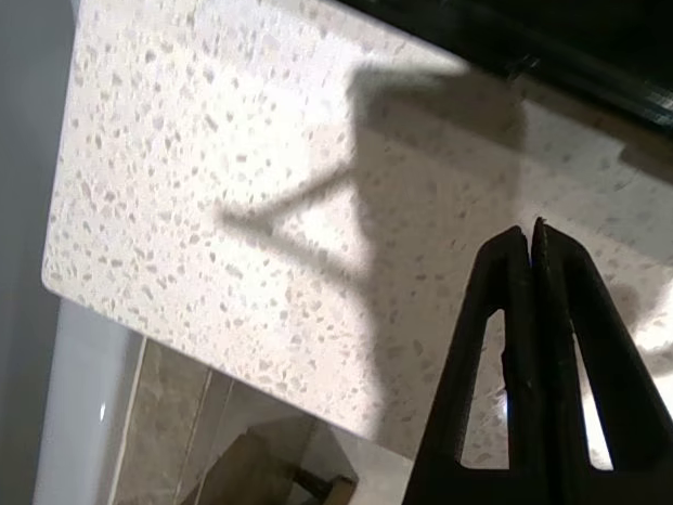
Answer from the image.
How far off is the point at column 649, row 201 from whoever took this picture, in inches?
around 8.2in
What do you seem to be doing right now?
Moving an empty gripper over a counter
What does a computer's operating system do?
It manages the computer's hardware and lets other programs run on it.
Based on this photo, what's the distance between the point at column 649, row 201 and the point at column 104, row 169, in inches?
around 7.6in
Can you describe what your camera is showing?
A black gripper is above a pale speckled counter with shadows cast across it, a dark glossy object lies along the top right, and a tiled floor shows below the counter's edge.
Now find how far the speckled counter at column 210, row 159 is from the point at column 307, row 204. Answer in inches.
around 1.5in
What distance separates the point at column 307, row 204 from the camera, in inches?
around 9.9in
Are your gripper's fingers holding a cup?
No, there is no cup in the gripper's fingers.
